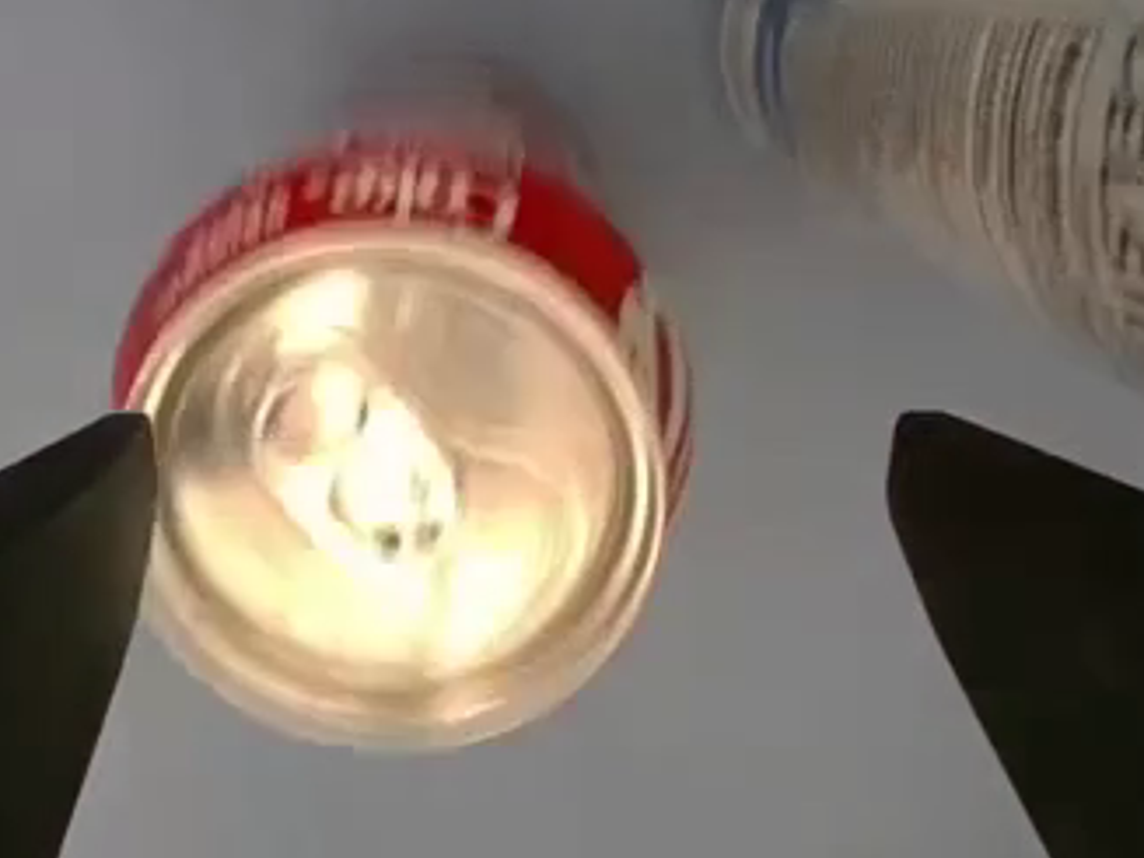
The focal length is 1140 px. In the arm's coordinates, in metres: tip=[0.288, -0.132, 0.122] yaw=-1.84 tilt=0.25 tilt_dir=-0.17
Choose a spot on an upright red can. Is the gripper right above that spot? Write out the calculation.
Upright red can: pixel (407, 439)
Where the gripper would land: (524, 464)
Gap right in the picture ≈ -0.011 m
Gap up in the picture ≈ 0.004 m
Picture right, in the arm's axes = (cos(yaw), sin(yaw)) = (cos(-1.84), sin(-1.84)) = (-0.266, -0.964)
Picture up, in the arm's axes = (-sin(yaw), cos(yaw)) = (0.964, -0.266)
Move = gap right × picture right + gap up × picture up = -0.011 × (-0.266, -0.964) + 0.004 × (0.964, -0.266) = (0.007, 0.010) m
Goal = tip + move = (0.288, -0.132) + (0.007, 0.010) = (0.295, -0.122) m
Length of the move = √(0.007² + 0.010²) = 0.012 m
Lined up (within 0.02 m)? 0.012 < 0.02, so yes
